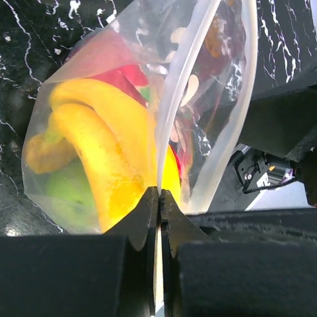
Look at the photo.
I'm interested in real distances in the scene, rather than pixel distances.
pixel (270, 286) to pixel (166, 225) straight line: 6 cm
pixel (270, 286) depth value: 3 cm
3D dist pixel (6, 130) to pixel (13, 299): 30 cm
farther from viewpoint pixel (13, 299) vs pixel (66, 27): pixel (66, 27)
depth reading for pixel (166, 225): 9 cm
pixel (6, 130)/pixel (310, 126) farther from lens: pixel (6, 130)
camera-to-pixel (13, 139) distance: 29 cm
